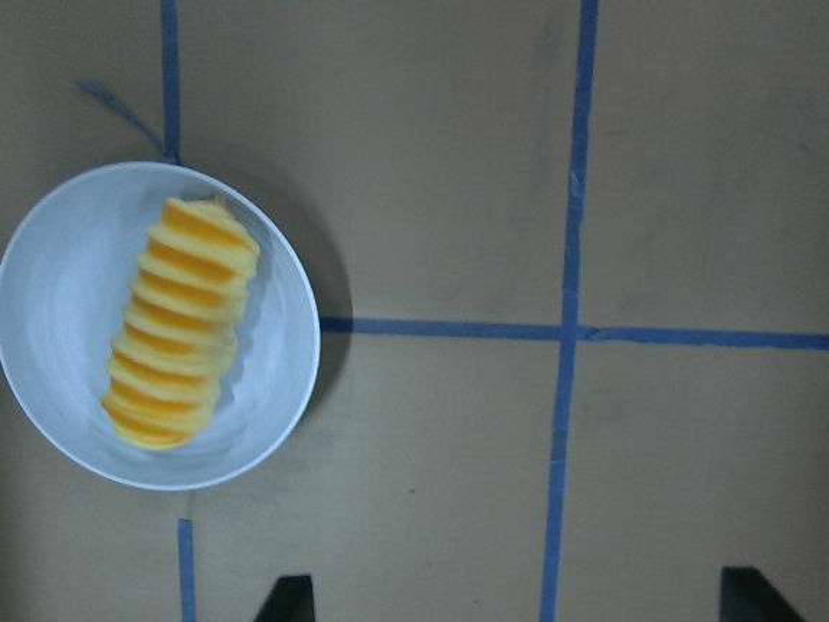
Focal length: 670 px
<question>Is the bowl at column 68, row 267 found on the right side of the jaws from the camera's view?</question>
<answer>No</answer>
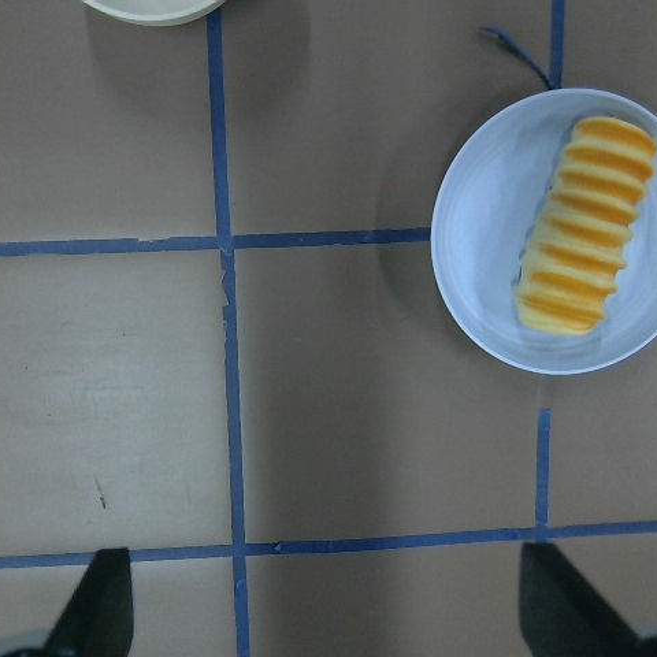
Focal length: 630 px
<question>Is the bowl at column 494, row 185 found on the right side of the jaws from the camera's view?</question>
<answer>Yes</answer>
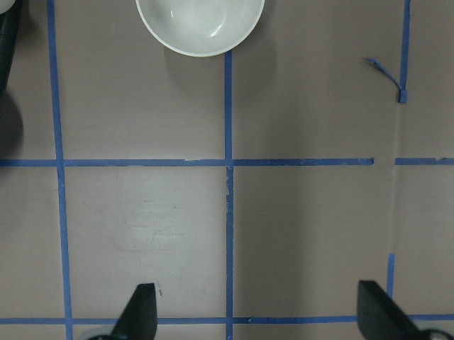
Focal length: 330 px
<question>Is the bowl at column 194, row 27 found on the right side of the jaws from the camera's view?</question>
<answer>No</answer>
